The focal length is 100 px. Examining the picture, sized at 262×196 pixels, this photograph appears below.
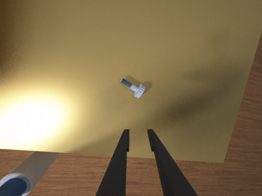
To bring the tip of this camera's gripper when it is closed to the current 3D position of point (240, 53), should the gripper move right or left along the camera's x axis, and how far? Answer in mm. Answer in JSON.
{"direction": "right", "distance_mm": 461}

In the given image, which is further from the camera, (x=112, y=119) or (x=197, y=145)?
(x=197, y=145)

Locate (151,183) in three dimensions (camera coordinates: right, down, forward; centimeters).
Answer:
(30.9, 126.5, 144.1)

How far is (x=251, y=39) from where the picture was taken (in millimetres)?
424

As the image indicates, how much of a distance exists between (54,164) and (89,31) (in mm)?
1521

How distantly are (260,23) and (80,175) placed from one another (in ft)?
6.343

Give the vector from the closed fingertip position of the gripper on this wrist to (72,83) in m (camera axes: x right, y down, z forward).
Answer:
(-0.196, -0.088, 0.190)

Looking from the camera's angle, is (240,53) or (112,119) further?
(240,53)

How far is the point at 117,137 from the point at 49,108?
242 millimetres

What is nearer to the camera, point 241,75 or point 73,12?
point 73,12

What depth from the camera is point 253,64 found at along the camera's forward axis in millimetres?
1536

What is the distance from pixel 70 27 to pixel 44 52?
0.357 feet

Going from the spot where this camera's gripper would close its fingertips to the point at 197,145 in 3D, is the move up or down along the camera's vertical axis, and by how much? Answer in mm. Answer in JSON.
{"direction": "down", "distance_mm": 170}

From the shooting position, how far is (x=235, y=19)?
0.398m

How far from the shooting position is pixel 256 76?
62.15 inches

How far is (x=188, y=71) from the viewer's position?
0.386 meters

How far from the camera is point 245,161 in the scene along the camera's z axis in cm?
175.0

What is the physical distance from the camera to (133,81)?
35.0cm

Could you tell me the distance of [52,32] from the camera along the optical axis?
0.949ft

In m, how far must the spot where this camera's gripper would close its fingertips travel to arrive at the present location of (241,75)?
0.590

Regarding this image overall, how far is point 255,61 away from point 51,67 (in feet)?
8.396

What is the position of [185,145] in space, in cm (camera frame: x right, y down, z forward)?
(23.3, 20.4, 42.3)

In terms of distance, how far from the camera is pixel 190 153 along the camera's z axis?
43.3cm

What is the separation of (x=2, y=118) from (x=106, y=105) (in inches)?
11.87

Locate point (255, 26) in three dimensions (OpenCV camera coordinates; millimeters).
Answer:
(536, -308, 421)
